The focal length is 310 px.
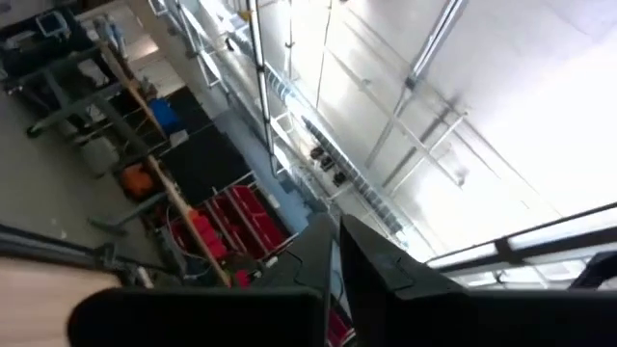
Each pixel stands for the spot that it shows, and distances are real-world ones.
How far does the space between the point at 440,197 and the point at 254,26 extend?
2.630 metres

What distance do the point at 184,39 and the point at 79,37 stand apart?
1.672 m

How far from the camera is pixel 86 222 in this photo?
9.807 feet

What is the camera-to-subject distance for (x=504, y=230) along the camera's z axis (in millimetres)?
2535

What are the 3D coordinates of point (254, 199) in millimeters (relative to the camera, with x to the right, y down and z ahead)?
(-806, 324, 4452)

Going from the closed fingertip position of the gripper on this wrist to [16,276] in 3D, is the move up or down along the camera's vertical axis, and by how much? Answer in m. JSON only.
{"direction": "down", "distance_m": 0.127}

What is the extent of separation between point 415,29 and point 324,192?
2782 millimetres

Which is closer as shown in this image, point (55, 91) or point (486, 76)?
point (486, 76)

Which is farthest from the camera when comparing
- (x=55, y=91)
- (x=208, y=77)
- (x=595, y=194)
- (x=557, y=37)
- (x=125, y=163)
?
(x=208, y=77)

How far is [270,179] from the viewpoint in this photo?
15.734ft

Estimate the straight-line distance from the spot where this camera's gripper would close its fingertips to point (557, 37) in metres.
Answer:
1.986

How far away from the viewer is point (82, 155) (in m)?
3.997

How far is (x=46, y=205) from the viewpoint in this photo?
2.524 metres

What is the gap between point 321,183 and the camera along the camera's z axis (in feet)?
14.984

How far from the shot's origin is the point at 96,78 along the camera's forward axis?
3476 millimetres

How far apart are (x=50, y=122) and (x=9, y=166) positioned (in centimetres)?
93.5

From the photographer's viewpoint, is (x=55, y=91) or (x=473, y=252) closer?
(x=473, y=252)

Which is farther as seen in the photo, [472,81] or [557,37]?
[472,81]

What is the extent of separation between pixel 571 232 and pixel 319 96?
306.1cm

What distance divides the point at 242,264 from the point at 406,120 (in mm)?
2176

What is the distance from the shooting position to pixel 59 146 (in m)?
3.489

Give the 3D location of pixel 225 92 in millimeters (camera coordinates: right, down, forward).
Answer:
(-1328, -1309, 4838)

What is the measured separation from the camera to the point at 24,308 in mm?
428

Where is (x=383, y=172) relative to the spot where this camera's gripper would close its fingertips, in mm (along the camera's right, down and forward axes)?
(838, -69, 3540)

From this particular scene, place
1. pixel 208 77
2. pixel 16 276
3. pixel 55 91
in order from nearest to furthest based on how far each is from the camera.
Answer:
pixel 16 276
pixel 55 91
pixel 208 77

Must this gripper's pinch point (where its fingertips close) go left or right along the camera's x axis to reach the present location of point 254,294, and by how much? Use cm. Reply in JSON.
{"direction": "left", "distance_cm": 1.6}

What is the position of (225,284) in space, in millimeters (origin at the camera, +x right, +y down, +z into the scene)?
(-823, 1044, 2993)
